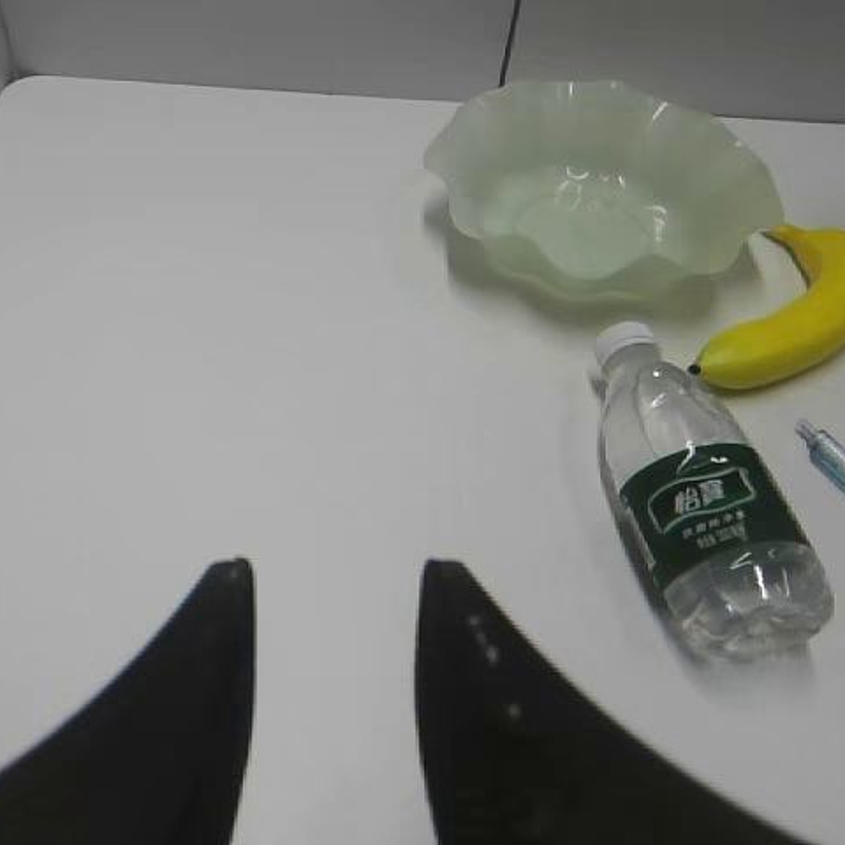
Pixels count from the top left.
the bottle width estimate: 61 mm.
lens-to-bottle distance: 352 mm.
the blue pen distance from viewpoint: 454 mm.
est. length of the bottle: 187 mm.
